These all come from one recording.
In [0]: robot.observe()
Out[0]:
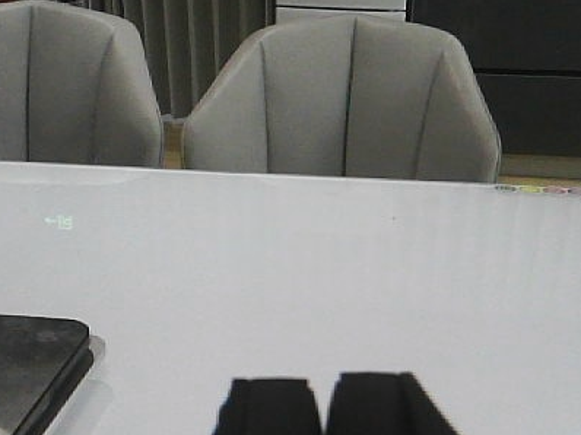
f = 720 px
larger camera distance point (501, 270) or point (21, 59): Point (21, 59)
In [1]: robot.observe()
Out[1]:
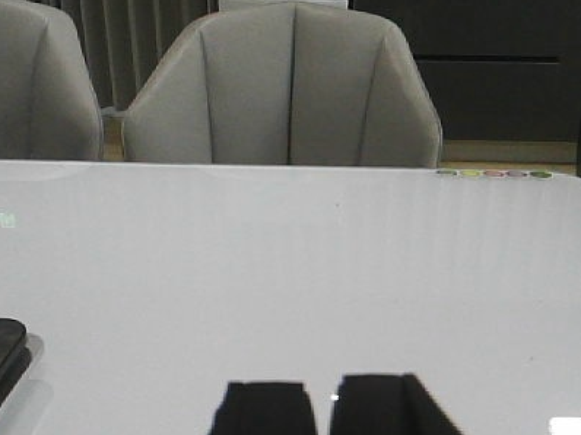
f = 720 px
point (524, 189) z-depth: 820 mm
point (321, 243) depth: 675 mm
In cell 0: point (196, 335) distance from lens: 533 mm
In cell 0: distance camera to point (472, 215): 777 mm
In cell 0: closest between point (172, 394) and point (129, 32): Point (172, 394)
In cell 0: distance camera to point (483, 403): 458 mm
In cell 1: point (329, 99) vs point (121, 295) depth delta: 572 mm
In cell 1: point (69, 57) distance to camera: 1118 mm
